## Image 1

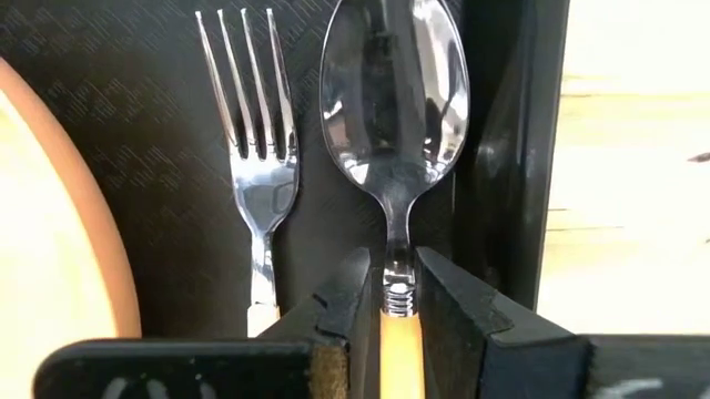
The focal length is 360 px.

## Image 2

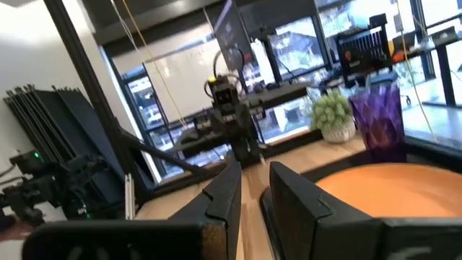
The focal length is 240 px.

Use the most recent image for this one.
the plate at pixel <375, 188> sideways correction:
right by 239 mm
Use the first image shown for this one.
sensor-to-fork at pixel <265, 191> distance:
122 mm
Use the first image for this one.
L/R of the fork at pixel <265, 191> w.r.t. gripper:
left
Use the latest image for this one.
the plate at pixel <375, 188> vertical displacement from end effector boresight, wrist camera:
down by 188 mm
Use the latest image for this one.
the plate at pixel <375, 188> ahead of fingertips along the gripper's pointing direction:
258 mm
